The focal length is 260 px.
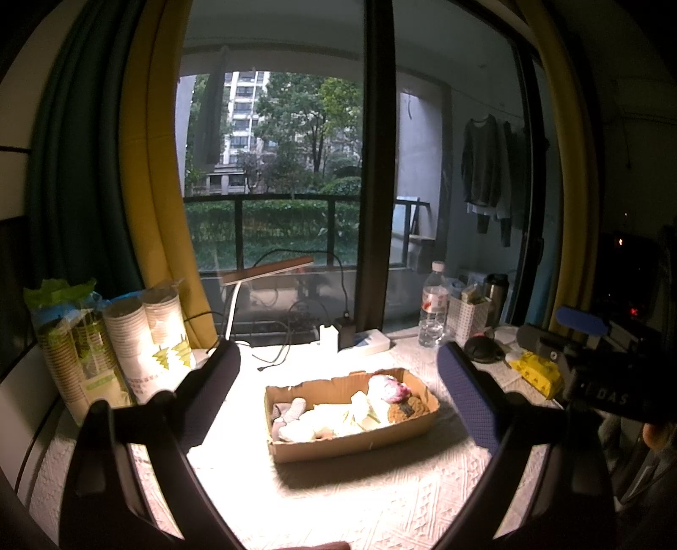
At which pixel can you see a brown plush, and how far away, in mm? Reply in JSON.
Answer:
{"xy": [408, 411], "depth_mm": 358}

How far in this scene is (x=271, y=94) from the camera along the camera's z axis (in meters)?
0.55

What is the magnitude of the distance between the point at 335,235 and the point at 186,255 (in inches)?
15.87

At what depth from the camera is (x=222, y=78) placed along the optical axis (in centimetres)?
48.3

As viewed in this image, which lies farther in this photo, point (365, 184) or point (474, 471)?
point (365, 184)

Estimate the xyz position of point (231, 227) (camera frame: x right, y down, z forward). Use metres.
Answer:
(-0.270, -0.117, 0.623)

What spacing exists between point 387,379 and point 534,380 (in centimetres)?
35.5

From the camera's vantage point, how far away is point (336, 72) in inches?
22.68

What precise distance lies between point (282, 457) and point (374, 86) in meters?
0.83

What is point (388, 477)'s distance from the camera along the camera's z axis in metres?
0.28

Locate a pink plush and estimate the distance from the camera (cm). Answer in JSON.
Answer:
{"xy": [387, 387], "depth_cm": 39.3}

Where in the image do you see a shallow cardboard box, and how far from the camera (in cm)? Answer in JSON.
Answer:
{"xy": [360, 444], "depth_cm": 31.5}

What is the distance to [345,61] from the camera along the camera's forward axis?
570mm

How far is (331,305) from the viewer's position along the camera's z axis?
770mm

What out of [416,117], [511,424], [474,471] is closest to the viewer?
[511,424]

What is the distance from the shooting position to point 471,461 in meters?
0.28

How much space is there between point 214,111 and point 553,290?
1.27 meters

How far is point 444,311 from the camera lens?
0.61m

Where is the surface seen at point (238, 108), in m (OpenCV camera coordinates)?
(-0.251, -0.421, 0.529)

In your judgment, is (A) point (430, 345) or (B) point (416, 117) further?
(B) point (416, 117)
